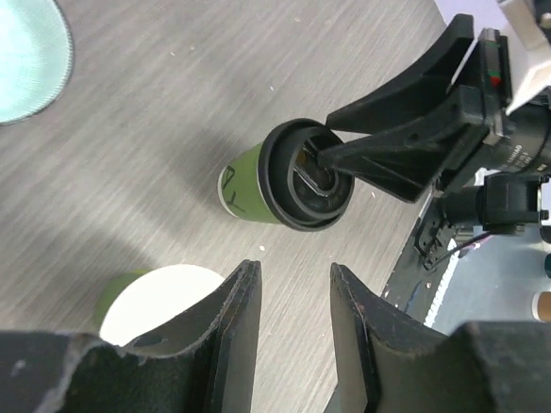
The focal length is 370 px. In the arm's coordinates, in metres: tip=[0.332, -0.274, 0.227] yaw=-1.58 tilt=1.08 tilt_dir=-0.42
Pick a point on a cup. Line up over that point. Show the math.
Cup: at (275, 184)
Spot straight below the gripper: (148, 255)
Error right in the image ≈ 0.059 m
Error up in the image ≈ 0.053 m
Image right, in the arm's axes = (cos(yaw), sin(yaw)) = (cos(-1.58), sin(-1.58)) = (-0.009, -1.000)
Image up, in the arm's axes = (-sin(yaw), cos(yaw)) = (1.000, -0.009)
Move = error right × image right + error up × image up = 0.059 × (-0.009, -1.000) + 0.053 × (1.000, -0.009) = (0.052, -0.059) m
Goal = tip + move = (0.332, -0.274) + (0.052, -0.059) = (0.384, -0.333) m
Length of the move = √(0.052² + (-0.059)²) = 0.079 m
Lined up to begin with (within 0.02 m)? 0.079 ≥ 0.02, so no
